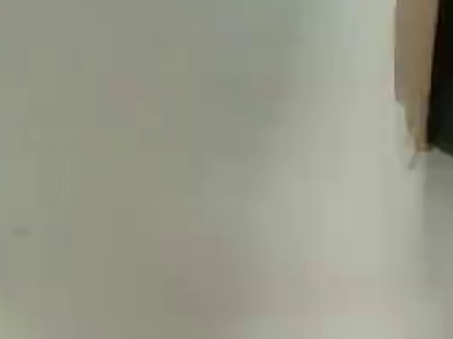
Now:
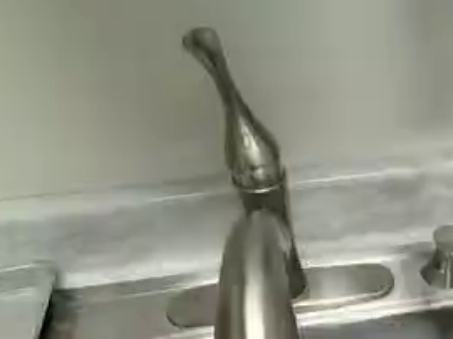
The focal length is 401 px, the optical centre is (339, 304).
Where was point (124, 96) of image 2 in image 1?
out of view
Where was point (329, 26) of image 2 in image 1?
[323, 293]
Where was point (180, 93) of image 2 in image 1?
out of view
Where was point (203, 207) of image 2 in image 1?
out of view
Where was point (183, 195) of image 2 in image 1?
out of view
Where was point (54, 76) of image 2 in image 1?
out of view
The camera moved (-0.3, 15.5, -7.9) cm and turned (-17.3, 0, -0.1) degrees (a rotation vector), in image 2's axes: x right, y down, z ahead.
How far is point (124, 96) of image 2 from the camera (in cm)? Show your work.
Match in image 1: out of view, so can't triangulate
Estimated depth: about 36.9 cm
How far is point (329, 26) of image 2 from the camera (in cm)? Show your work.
Match in image 1: (323, 293)
Lens distortion: small
With the camera's turn undone = (323, 293) rotated by (17.3, 0, 0.1) degrees = (322, 167)
Shift in y = 167 - 26 = 141 px
Pixels from centre = 167 - 304 = -137 px
Depth = (focal length * move down - pixels from centre * move ahead) / shift = (401 * 15.5 - (-137) * (-7.9)) / 141 = (6215.5 - 1082.3) / 141 = 5133.2 / 141 = 36.4 cm
